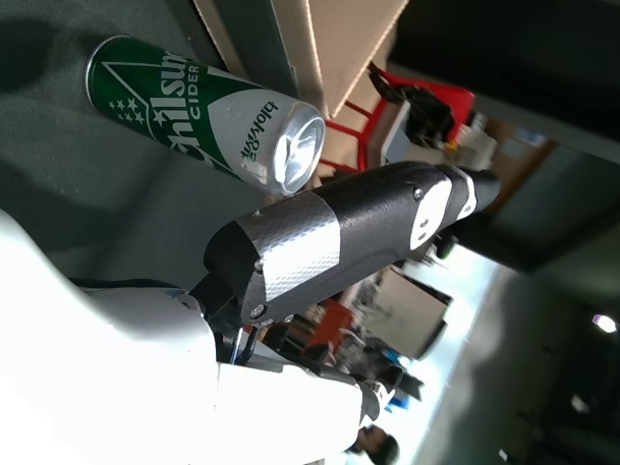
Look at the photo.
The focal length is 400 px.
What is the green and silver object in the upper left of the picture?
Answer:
A drink can
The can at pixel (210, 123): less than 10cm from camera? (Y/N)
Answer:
N
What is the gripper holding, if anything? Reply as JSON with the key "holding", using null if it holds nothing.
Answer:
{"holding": null}
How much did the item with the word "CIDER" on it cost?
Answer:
I can't tell its price from the photo.
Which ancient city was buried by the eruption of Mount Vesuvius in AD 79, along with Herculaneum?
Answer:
Pompeii
